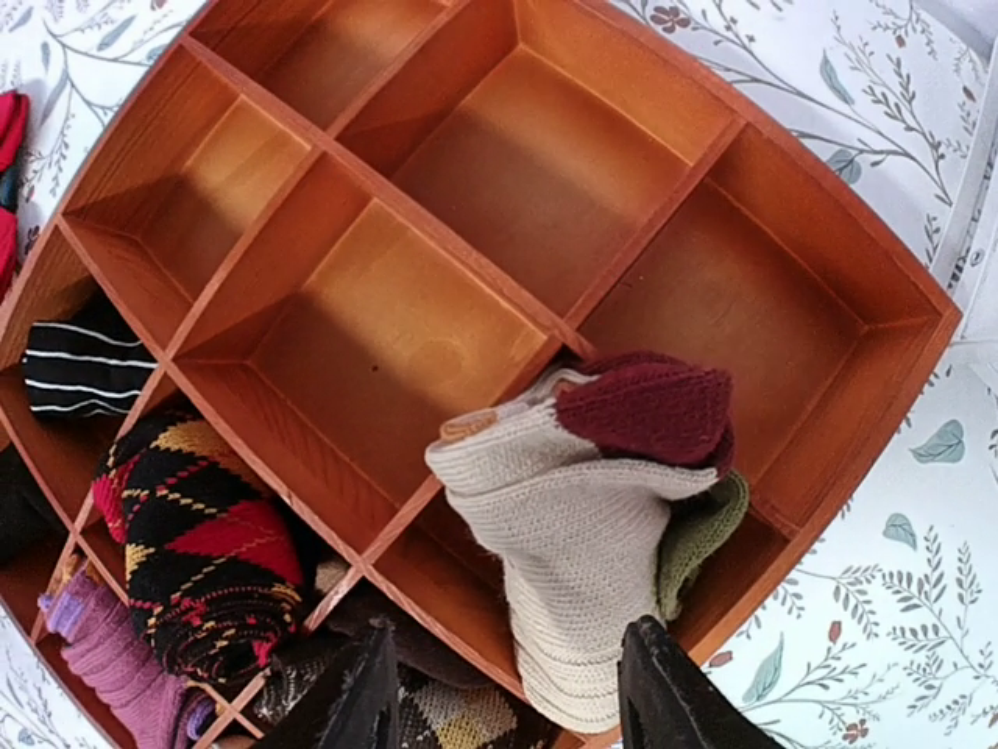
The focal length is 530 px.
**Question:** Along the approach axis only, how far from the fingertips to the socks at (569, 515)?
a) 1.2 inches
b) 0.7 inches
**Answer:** a

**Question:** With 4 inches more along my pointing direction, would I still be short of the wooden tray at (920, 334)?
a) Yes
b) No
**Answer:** b

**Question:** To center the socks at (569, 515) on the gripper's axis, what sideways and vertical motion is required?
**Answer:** 0.6 inches right; 0.3 inches up

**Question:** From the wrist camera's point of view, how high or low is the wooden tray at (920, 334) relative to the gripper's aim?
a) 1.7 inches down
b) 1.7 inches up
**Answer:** b

